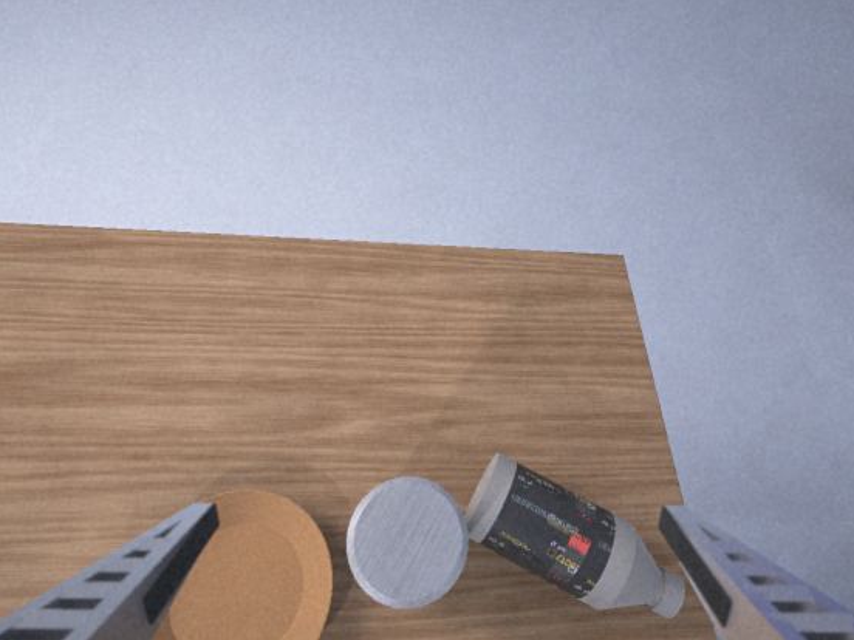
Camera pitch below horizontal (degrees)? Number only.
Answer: 60
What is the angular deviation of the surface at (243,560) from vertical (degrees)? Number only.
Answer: 90
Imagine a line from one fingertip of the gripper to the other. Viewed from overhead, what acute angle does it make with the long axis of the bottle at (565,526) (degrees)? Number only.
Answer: 27
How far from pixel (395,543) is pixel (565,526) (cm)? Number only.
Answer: 13
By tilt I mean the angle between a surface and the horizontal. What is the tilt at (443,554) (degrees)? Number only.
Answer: 0
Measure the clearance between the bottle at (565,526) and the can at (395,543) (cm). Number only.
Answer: 1
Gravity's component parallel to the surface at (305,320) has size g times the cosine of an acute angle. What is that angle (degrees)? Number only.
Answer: 90
